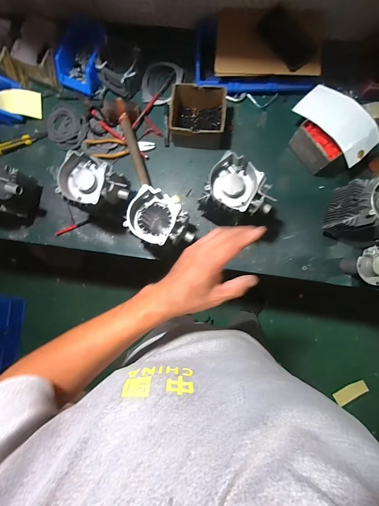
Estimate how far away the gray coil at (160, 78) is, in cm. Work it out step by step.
Edge pixels: (162, 61), (162, 105)
Real span ≈ 13.7 cm
Apparent span = 105 - 61 = 44 px
Focal length ≈ 240 px
Depth = focal length * real span / apparent span = 240 * 13.7 / 44 = 74.7 cm
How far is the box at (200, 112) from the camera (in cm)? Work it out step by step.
Edge pixels: (194, 84), (194, 148)
Real span ≈ 18.8 cm
Apparent span = 148 - 84 = 64 px
Depth = focal length * real span / apparent span = 240 * 18.8 / 64 = 70.5 cm
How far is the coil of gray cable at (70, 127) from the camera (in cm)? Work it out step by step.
Edge pixels: (66, 105), (66, 149)
Real span ≈ 14.1 cm
Apparent span = 149 - 105 = 44 px
Depth = focal length * real span / apparent span = 240 * 14.1 / 44 = 76.9 cm
